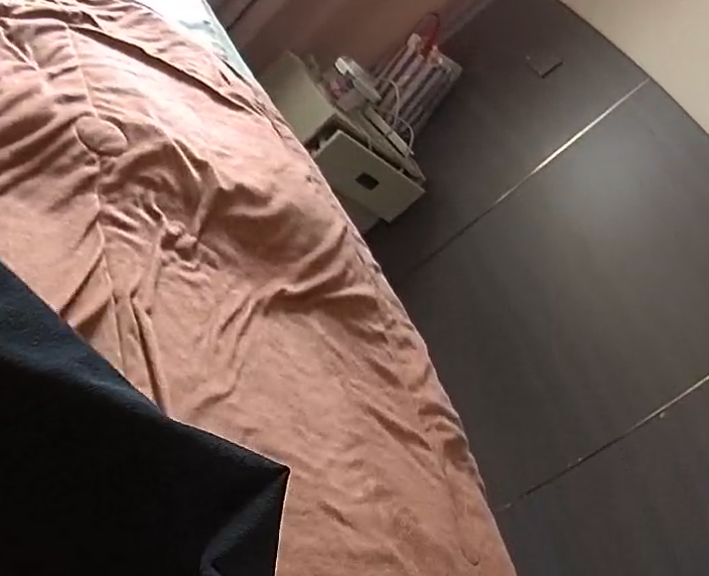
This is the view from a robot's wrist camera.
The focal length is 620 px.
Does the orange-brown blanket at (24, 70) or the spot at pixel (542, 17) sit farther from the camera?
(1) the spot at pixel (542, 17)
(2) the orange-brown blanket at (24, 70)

(1)

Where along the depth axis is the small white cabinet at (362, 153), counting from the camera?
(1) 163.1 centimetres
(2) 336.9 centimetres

(1)

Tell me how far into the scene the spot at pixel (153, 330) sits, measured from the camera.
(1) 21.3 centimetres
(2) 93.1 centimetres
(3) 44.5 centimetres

(3)

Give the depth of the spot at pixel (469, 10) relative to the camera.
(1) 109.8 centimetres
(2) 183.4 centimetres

(2)

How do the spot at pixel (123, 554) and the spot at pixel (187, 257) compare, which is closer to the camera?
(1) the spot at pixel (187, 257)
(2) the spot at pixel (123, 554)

(2)

